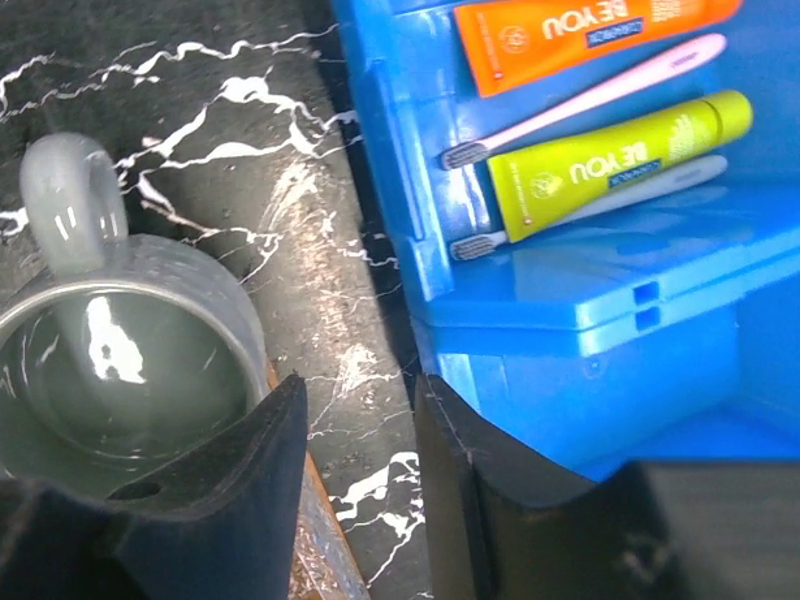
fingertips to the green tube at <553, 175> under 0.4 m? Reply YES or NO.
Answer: YES
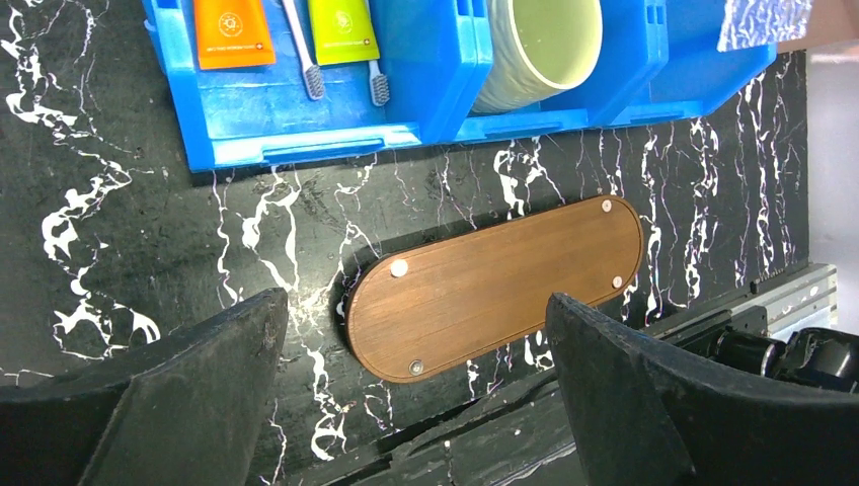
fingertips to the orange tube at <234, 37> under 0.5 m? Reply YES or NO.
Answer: YES
